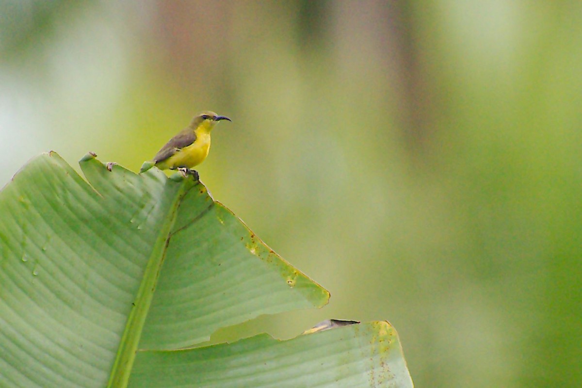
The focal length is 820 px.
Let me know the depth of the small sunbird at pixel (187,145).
0.707 metres.

